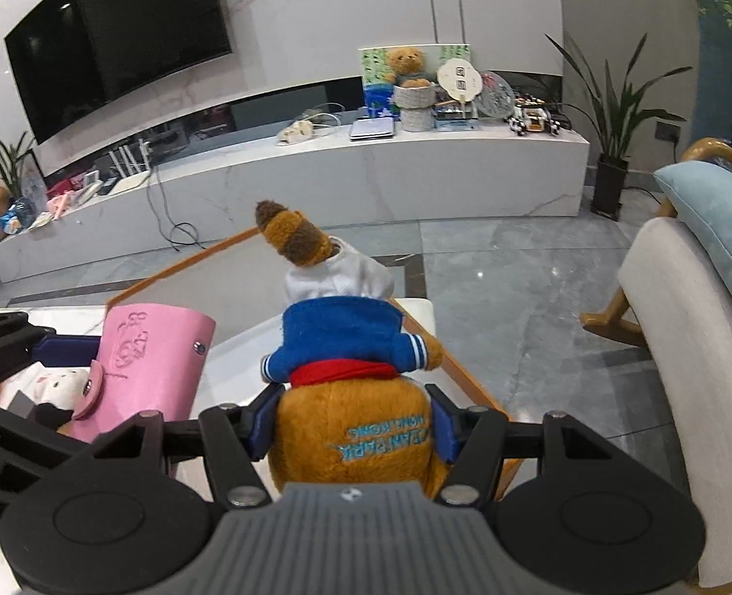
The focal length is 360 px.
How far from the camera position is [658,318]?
0.436 meters

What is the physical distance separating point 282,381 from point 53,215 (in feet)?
6.420

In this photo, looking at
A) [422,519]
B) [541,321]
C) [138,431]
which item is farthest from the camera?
[541,321]

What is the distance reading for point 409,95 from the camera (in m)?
1.043

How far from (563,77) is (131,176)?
6.053 ft

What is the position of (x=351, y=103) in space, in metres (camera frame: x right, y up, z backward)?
(-0.051, 0.752, -1.266)

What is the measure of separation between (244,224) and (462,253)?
79.7cm

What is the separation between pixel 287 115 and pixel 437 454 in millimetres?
1469

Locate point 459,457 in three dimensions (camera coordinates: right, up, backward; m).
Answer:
(0.020, -0.035, -0.072)

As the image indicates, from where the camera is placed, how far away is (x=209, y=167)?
117.4 centimetres

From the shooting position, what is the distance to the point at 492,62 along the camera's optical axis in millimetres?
1063

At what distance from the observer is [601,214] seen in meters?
1.190

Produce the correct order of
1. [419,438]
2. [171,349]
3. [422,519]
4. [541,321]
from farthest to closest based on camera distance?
[541,321] > [171,349] > [419,438] > [422,519]

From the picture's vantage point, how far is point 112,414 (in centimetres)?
12.6

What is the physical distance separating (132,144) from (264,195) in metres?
0.740

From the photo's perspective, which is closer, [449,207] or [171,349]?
[171,349]

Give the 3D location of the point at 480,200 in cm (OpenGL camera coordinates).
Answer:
(39.9, 33.7, -119.2)

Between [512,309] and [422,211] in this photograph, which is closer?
[512,309]

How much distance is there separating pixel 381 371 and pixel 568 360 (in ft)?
2.711

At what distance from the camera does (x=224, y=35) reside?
940 mm

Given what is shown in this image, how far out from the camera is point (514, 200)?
1176 mm

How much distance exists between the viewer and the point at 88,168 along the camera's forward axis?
138.8cm

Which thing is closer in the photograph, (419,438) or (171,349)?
(419,438)
